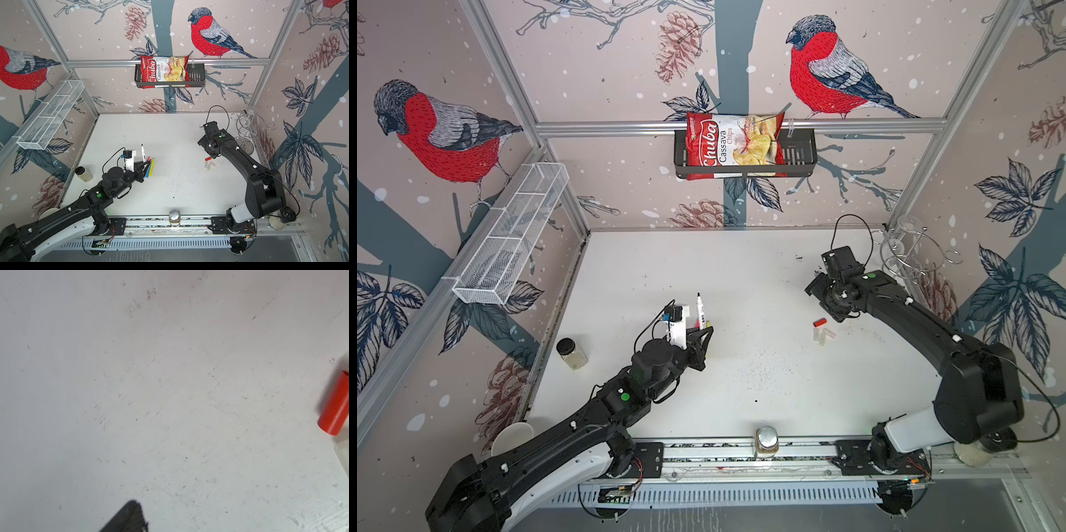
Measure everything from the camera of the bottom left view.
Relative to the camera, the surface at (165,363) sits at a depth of 25 centimeters.
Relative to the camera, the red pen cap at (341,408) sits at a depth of 16 centimeters.
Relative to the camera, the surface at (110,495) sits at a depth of 33 centimeters.
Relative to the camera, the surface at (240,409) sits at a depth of 22 centimeters.
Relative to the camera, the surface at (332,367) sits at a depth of 17 centimeters.
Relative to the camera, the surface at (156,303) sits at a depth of 24 centimeters.
